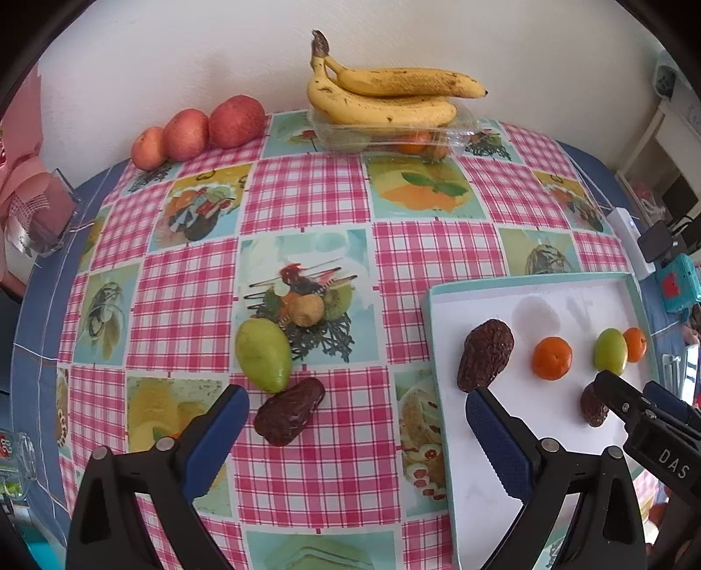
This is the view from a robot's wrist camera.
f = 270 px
**Held up as a printed transparency and seen from its printed side, which side of the small round tan fruit seen at 307,307 would the small orange fruit seen at 551,363 be on, left or right?
(A) left
(B) right**
(B)

**If the small orange fruit seen at 551,363 and the small round tan fruit seen at 307,307 swapped places, which one would move rightward in the picture, the small round tan fruit seen at 307,307 or the small orange fruit seen at 551,363?
(A) the small round tan fruit
(B) the small orange fruit**
(A)

